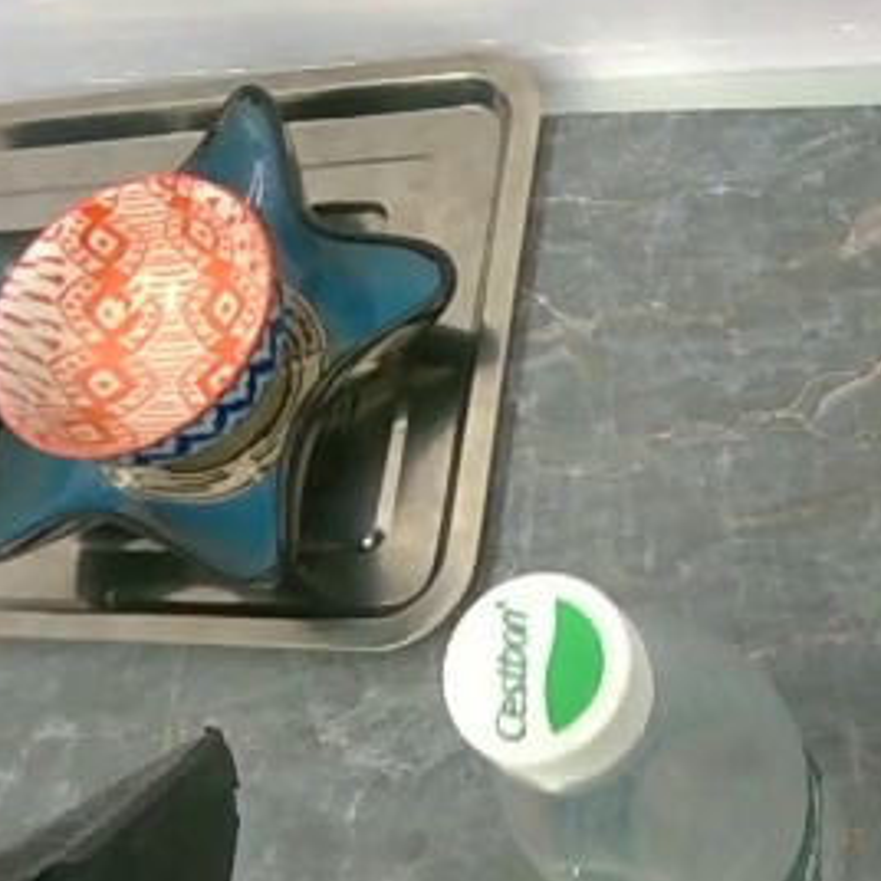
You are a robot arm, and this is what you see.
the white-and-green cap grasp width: 34 millimetres.
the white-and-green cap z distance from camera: 200 millimetres.
